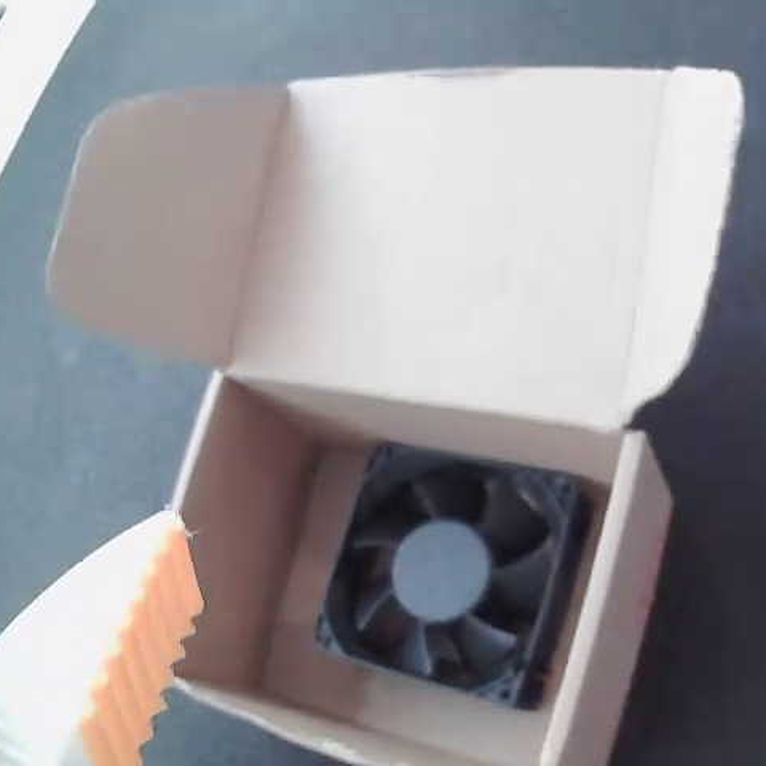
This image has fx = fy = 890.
- how wide the cooling fan seen at (x=450, y=583) is?
- Best guess: 9.5 cm.
- Could you tell me how far apart the lid seen at (x=485, y=240) and the cooling fan seen at (x=450, y=583) really are?
- ~13.3 cm
- Report the depth value at the lid seen at (x=485, y=240).
- Estimated at 30.1 cm.
